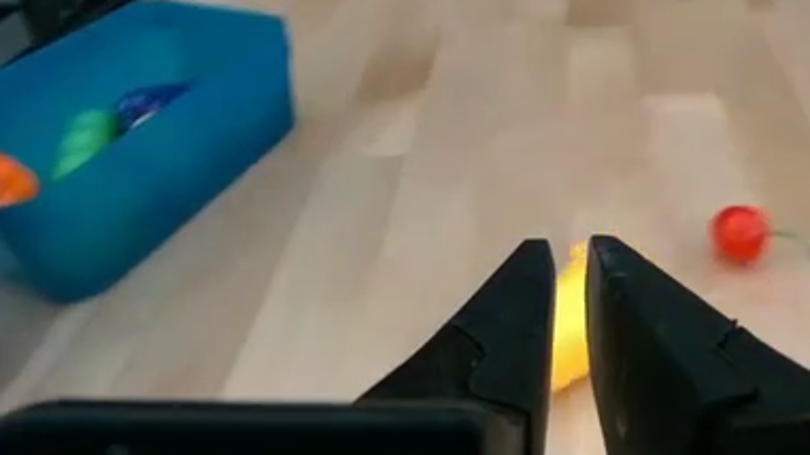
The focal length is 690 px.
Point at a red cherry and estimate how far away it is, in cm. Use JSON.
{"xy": [740, 228], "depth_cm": 30.3}
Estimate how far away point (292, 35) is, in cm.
54.3
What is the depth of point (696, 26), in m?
0.506
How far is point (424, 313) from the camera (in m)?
0.302
